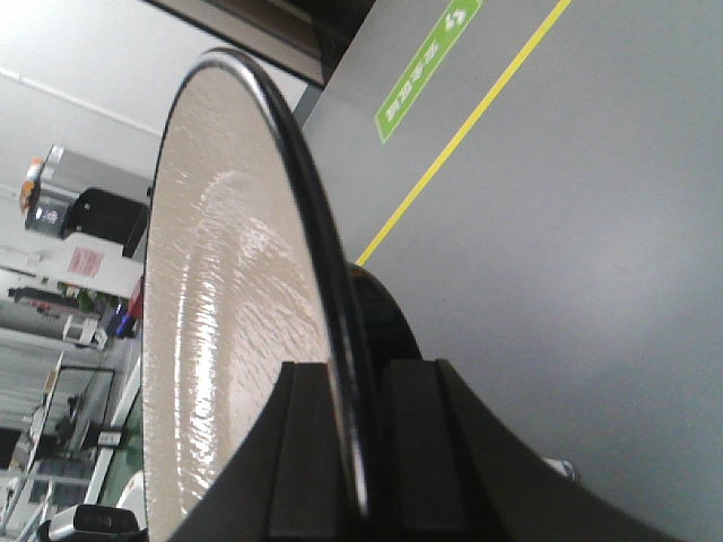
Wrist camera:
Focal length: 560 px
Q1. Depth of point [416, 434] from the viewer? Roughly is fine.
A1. About 0.09 meters

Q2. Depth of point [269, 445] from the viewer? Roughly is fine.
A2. About 0.09 meters

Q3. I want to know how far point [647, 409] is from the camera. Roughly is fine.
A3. About 1.10 meters

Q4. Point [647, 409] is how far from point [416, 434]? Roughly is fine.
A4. About 1.18 meters

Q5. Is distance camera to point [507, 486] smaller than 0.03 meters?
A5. No

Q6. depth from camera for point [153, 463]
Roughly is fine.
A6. About 0.24 meters

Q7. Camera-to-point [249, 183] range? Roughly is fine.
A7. About 0.19 meters

